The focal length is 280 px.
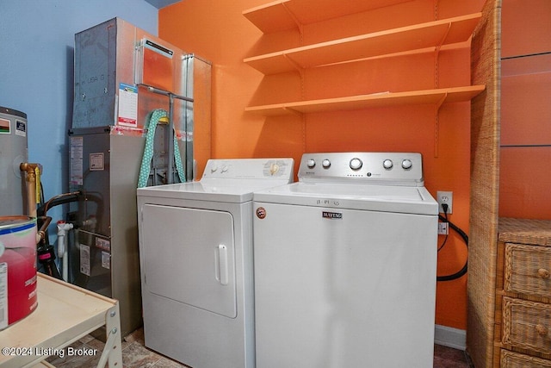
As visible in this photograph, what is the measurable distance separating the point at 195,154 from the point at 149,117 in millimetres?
500

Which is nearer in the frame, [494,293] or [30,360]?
[30,360]

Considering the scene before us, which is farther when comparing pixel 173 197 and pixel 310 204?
pixel 173 197

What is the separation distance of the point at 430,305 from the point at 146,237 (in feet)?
4.75

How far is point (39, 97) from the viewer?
6.00 feet

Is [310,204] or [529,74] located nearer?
[310,204]

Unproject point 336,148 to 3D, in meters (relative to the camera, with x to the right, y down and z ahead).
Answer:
(0.43, -0.25, 1.99)

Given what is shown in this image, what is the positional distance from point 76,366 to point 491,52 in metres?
2.64

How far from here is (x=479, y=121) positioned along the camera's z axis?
56.4 inches

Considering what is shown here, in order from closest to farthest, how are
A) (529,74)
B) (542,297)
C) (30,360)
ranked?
(30,360) < (542,297) < (529,74)

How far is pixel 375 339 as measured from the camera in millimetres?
1143

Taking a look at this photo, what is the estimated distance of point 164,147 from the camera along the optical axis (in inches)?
79.2

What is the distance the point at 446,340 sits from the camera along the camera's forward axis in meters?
1.71

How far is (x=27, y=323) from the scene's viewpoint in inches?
26.6

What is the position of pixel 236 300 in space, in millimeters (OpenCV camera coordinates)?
(-189, 562, 1353)

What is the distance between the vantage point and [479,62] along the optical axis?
1455mm

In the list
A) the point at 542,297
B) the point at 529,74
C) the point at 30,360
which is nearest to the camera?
the point at 30,360

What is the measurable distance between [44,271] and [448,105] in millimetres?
2670

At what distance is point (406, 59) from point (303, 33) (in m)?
0.77

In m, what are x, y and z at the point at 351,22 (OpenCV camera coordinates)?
(0.52, -1.10, 1.91)

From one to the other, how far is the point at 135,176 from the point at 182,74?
93cm

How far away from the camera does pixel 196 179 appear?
92.4 inches

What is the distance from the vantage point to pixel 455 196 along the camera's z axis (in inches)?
66.2
